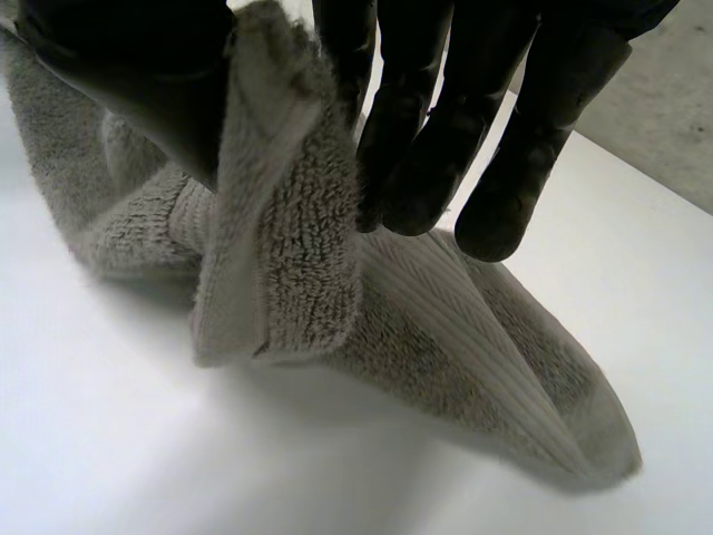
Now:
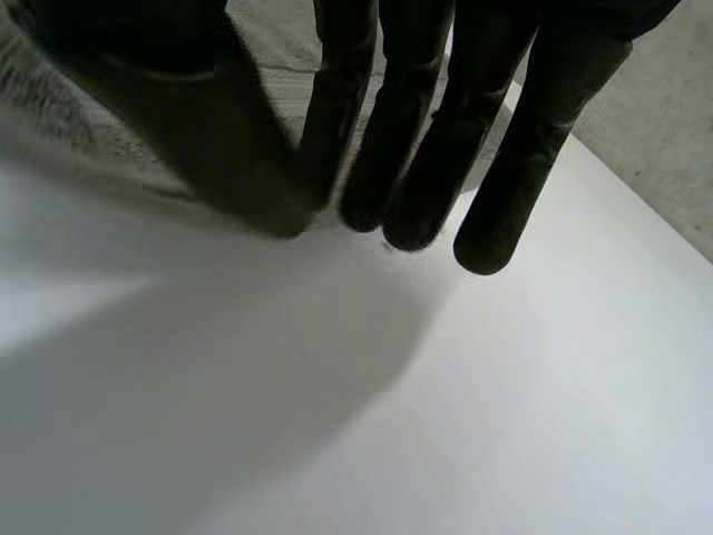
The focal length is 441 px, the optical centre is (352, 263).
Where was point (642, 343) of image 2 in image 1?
out of view
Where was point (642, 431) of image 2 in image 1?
out of view
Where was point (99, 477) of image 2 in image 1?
out of view
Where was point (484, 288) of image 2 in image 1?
[661, 437]
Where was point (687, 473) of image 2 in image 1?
out of view
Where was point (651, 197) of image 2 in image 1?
out of view
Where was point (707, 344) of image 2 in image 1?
out of view
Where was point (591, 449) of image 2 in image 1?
out of view
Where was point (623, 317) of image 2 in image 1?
out of view
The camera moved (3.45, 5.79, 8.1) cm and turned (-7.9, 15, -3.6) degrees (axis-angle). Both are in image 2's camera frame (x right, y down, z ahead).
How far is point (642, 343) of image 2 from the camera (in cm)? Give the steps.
Same point in image 1: out of view, so can't triangulate
Depth ~ 27.5 cm
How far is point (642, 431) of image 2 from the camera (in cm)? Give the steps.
Same point in image 1: out of view, so can't triangulate
Depth ~ 21.7 cm
